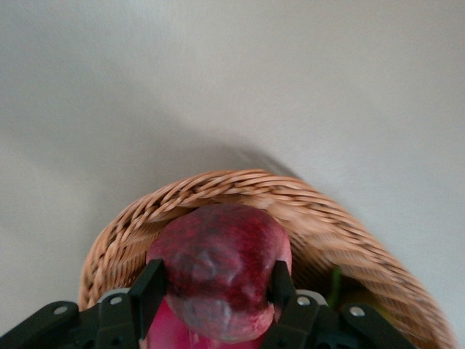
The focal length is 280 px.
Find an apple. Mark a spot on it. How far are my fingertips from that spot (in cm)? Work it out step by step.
Where the fingertips would meet: pixel (217, 284), depth ≈ 16.4 cm
Apple: pixel (219, 279), depth ≈ 12.5 cm
Ahead = object depth − fingertip depth = 12.5 − 16.4 = -3.9 cm
Right of the fingertips ≈ 0.3 cm
Down from the fingertips ≈ -1.7 cm
Distance = √(ahead² + right² + down²) = √((-3.9)² + 0.3² + (-1.7)²) = 4.3 cm
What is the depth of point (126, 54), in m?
0.233
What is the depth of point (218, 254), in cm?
12.9
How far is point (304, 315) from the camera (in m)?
0.104
